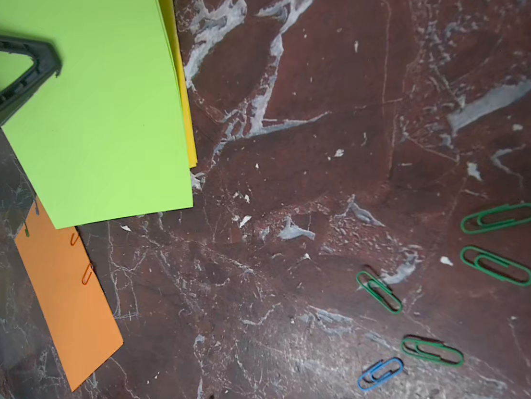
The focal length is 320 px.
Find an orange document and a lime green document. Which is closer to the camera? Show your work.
Orange document: pixel (66, 293), depth ≈ 38.1 cm
Lime green document: pixel (102, 99), depth ≈ 24.8 cm
Compare the depths: 24.8 < 38.1
Answer: lime green document
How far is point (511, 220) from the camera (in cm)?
14.0
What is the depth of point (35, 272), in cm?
42.3
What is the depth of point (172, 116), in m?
0.244
